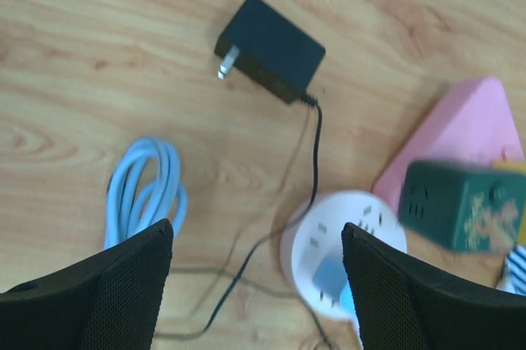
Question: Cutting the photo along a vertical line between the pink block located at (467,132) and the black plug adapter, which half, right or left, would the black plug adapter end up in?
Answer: left

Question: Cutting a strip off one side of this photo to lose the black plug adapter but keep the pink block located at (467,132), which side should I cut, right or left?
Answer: left

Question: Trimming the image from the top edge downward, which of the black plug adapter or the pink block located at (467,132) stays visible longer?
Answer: the pink block

